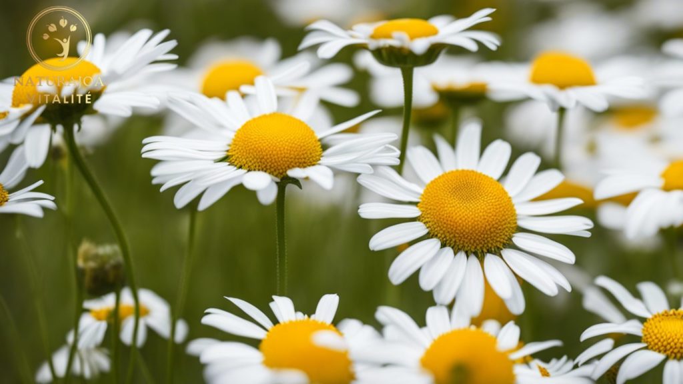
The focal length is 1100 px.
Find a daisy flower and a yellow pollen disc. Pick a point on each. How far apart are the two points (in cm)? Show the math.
Daisy flower: pixel (259, 147), depth ≈ 19.3 cm
Yellow pollen disc: pixel (468, 212), depth ≈ 19.4 cm
Offset in the image plane ≈ 3.9 cm
Depth offset = 19.4 - 19.3 = 0.1 cm
Distance = √(offset in the image plane² + depth offset²) = √(3.9² + 0.1²) = 3.9 cm
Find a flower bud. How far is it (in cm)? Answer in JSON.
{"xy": [101, 268], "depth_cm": 20.7}
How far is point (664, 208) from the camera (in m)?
0.23
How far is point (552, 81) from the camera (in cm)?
25.5
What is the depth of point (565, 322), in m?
0.30
